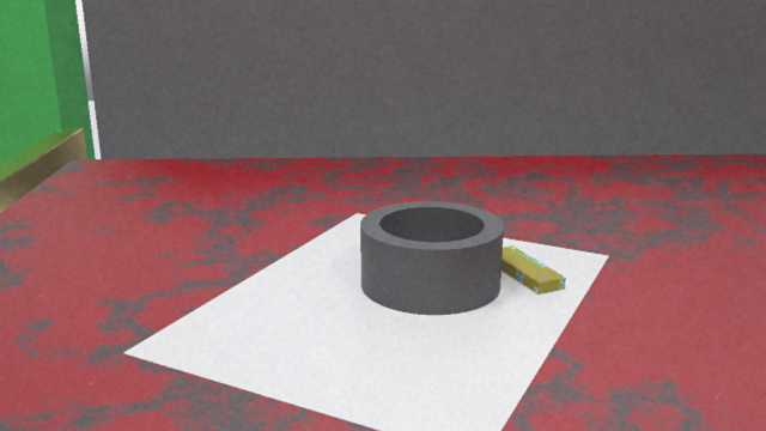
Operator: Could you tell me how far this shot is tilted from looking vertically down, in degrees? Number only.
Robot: 71
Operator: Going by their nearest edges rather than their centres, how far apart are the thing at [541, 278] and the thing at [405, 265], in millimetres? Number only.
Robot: 10
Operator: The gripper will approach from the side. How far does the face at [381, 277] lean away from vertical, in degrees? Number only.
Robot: 0
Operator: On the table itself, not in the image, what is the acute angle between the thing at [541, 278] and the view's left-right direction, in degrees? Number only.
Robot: 66
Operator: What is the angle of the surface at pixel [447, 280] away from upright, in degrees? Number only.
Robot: 0
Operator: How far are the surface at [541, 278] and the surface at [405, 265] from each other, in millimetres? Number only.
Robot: 109
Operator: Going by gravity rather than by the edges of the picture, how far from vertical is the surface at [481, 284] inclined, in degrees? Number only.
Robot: 0
